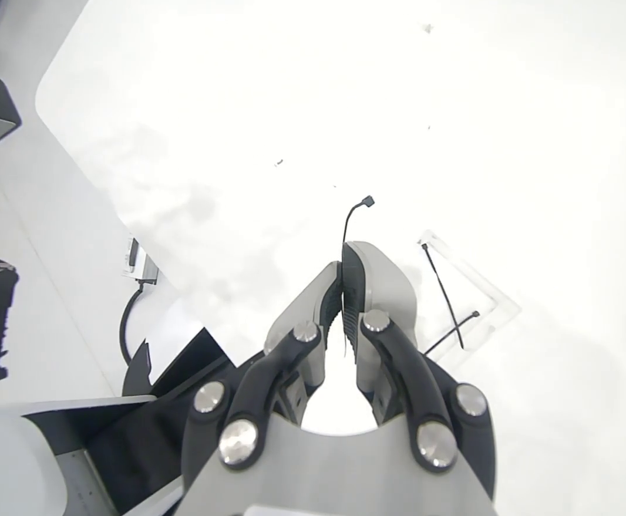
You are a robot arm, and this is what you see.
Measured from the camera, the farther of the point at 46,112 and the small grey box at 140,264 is the small grey box at 140,264.
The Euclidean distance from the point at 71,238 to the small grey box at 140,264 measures 24.4 inches.
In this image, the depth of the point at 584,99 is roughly 7.8 inches.
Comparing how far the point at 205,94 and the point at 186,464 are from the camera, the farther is the point at 205,94.
